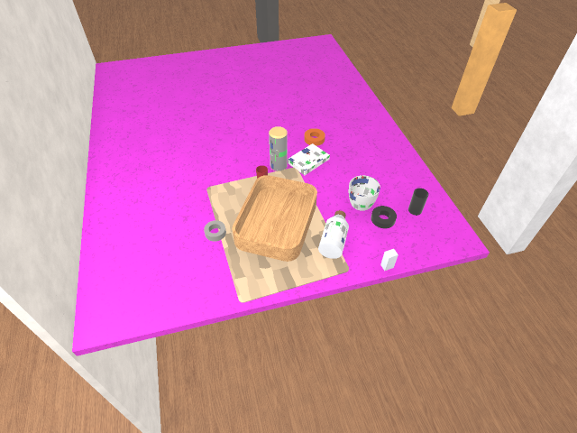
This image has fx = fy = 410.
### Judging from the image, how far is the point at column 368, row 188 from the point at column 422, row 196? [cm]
15 centimetres

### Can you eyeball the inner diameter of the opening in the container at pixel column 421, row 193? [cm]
4 centimetres

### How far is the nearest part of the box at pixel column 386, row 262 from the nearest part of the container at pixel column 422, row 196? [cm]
18 centimetres

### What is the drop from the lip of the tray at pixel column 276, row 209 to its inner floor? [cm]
5 centimetres

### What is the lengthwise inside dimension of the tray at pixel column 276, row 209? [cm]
22 centimetres

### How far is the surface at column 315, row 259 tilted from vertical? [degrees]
90 deg

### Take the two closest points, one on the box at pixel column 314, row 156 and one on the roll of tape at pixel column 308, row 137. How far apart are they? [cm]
1 centimetre

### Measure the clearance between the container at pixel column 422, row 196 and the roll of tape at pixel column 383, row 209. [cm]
5 centimetres

